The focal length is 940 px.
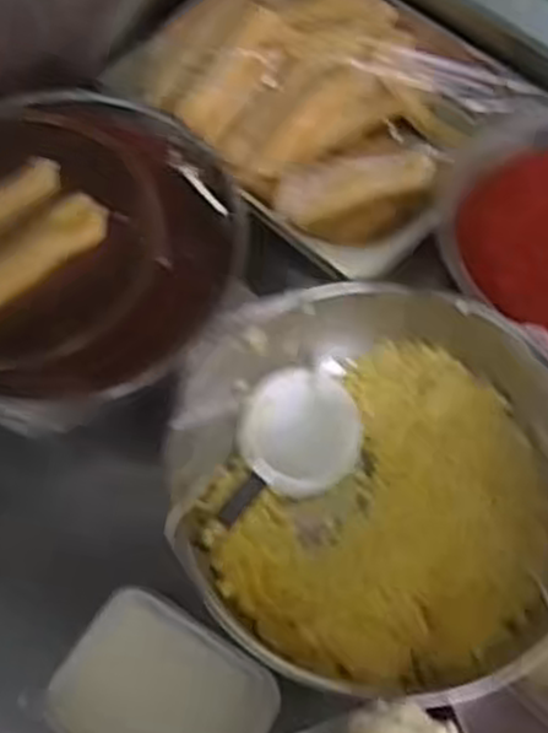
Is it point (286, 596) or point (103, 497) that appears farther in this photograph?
point (103, 497)

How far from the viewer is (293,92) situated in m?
0.875

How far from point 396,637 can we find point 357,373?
22.6cm

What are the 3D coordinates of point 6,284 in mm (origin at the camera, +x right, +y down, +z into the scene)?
(-204, -64, 713)

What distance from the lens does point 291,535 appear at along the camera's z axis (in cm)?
75.6

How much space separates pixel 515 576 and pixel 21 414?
37.9 centimetres

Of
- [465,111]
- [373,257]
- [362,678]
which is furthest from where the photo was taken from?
[465,111]

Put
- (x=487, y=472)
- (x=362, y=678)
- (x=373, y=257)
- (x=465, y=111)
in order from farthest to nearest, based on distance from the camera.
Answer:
(x=465, y=111)
(x=373, y=257)
(x=487, y=472)
(x=362, y=678)

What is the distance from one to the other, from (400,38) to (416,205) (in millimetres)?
223

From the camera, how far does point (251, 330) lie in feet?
2.367

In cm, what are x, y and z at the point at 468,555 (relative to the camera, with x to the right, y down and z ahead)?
(14.3, 13.6, 70.9)

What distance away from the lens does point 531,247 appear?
2.804ft

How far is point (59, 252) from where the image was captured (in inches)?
28.55

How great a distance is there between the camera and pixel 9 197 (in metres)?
0.724

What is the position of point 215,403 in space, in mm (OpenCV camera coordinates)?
(-43, 26, 698)

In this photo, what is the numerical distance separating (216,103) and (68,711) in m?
0.531

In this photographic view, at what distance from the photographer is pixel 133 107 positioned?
0.805 meters

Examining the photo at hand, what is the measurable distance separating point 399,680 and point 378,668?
0.052 ft

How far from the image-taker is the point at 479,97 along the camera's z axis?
0.921m

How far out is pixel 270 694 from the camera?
0.654 meters

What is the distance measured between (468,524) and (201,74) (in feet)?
1.555

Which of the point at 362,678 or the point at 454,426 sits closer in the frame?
the point at 362,678

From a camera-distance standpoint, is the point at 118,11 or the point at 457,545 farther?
the point at 118,11
